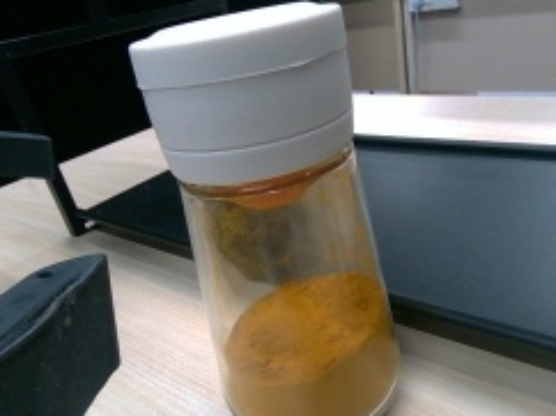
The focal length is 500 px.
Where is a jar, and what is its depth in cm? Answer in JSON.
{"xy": [242, 74], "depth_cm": 11.0}
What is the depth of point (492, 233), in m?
0.252
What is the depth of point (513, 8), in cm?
154.3
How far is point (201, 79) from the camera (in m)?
0.112
